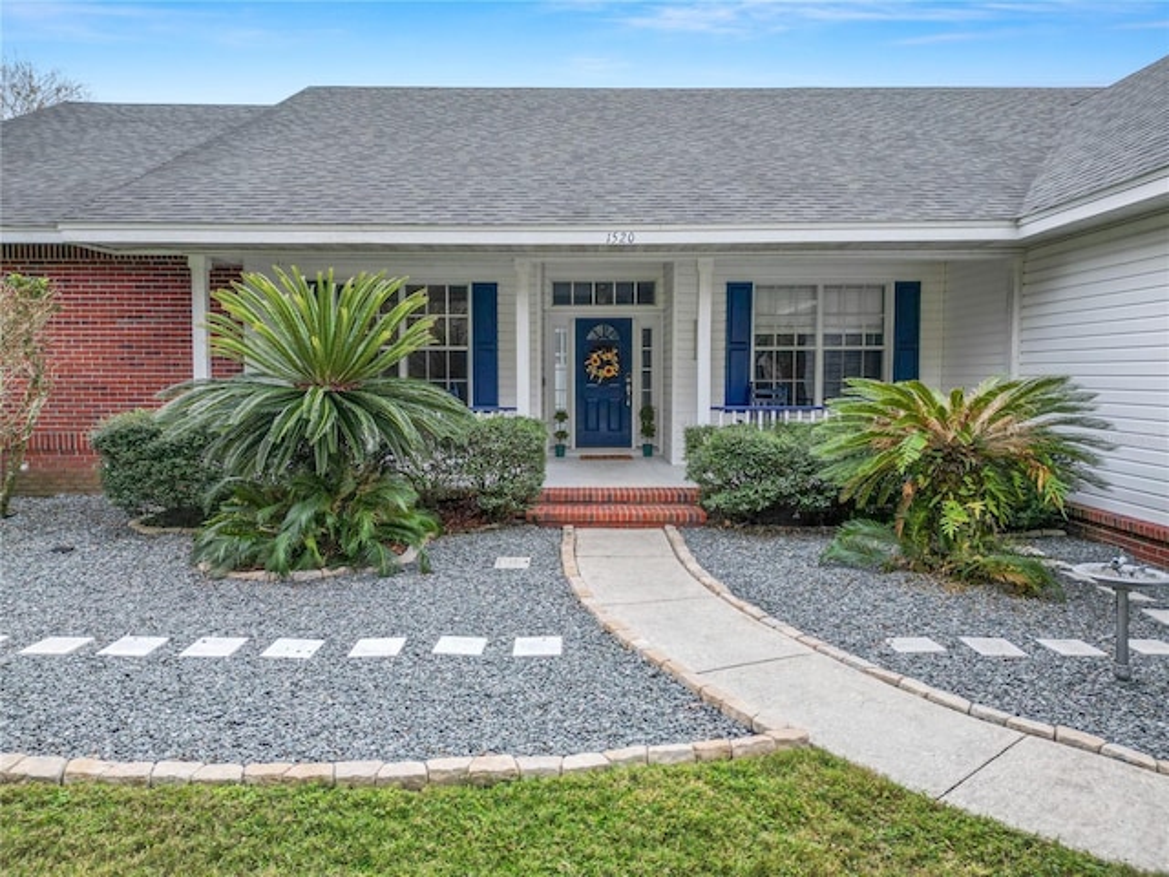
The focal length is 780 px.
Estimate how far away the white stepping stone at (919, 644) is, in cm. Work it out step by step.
Edge pixels: (888, 645), (942, 645)
True size ≈ 30.0 cm
Size in the image = 942 − 888 = 54 px
Depth = focal length × true size ÷ size in the image = 780 × 30.0 ÷ 54 = 433.3 cm
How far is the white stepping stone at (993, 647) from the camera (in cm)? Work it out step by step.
Edge pixels: (959, 638), (1027, 655)
True size ≈ 38.9 cm
Size in the image = √((1027 − 959)² + (655 − 638)²) = 70 px
Depth = focal length × true size ÷ size in the image = 780 × 38.9 ÷ 70 = 433.5 cm
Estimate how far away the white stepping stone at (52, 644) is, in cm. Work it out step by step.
Edge pixels: (20, 652), (93, 639)
True size ≈ 40.6 cm
Size in the image = √((93 − 20)² + (652 − 639)²) = 74 px
Depth = focal length × true size ÷ size in the image = 780 × 40.6 ÷ 74 = 427.9 cm
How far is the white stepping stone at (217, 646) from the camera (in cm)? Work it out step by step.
Edge pixels: (179, 655), (247, 638)
True size ≈ 38.0 cm
Size in the image = √((247 − 179)² + (655 − 638)²) = 70 px
Depth = focal length × true size ÷ size in the image = 780 × 38.0 ÷ 70 = 423.4 cm
